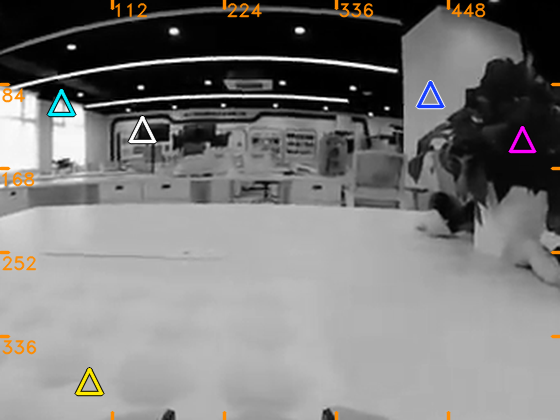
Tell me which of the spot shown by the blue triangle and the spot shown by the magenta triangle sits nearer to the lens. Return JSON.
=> {"answer": "spot shown by the magenta triangle"}
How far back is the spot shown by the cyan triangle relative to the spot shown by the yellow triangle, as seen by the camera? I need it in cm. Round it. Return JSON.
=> {"answer_cm": 473}
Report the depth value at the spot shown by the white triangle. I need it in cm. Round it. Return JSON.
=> {"answer_cm": 525}
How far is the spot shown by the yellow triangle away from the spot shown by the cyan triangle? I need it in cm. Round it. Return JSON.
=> {"answer_cm": 623}
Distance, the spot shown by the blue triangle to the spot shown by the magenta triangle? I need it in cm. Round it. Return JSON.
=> {"answer_cm": 333}
